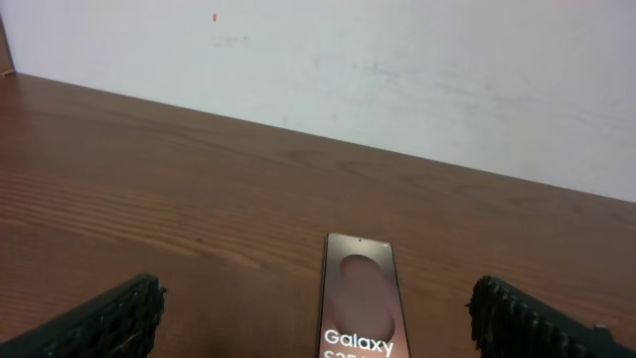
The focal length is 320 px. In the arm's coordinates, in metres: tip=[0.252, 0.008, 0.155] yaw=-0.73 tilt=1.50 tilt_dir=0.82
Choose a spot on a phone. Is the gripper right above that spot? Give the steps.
Phone: pixel (363, 327)
Where the gripper would land: below the picture
Error right in the picture ≈ 0.072 m
Error up in the picture ≈ 0.106 m
Picture right, in the arm's axes = (cos(yaw), sin(yaw)) = (cos(-0.73), sin(-0.73)) = (0.745, -0.667)
Picture up, in the arm's axes = (-sin(yaw), cos(yaw)) = (0.667, 0.745)
Move = error right × picture right + error up × picture up = 0.072 × (0.745, -0.667) + 0.106 × (0.667, 0.745) = (0.124, 0.031) m
New position = tip + move = (0.252, 0.008) + (0.124, 0.031) = (0.376, 0.039) m
Distance to move = √(0.124² + 0.031²) = 0.128 m
Lined up (within 0.02 m)? 0.128 ≥ 0.02, so no
